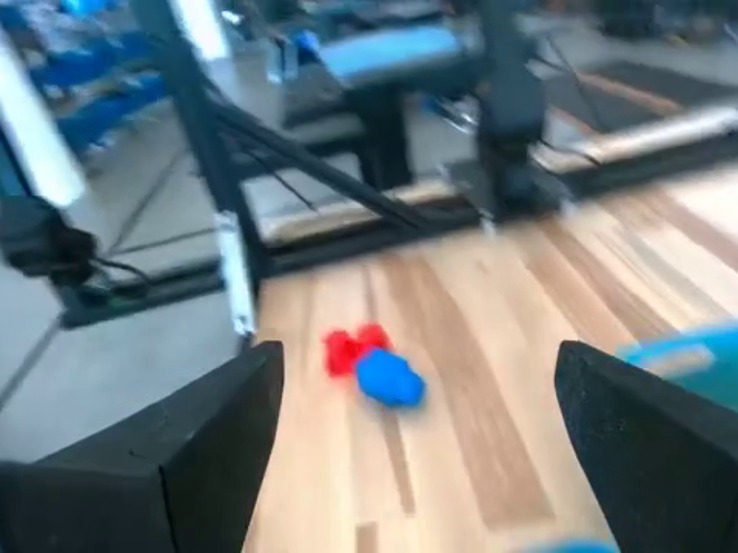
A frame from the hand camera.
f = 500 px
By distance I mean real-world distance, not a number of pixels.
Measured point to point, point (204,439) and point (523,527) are 31.6 centimeters apart.
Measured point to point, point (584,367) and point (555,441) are 31.5 centimeters apart.
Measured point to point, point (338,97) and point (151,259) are 223.9 centimeters apart.
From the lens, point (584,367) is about 9.1 centimeters away.
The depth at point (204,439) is 6.8 centimeters.
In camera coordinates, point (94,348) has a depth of 225.8 centimeters.
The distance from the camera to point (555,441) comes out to 37.0 centimeters.
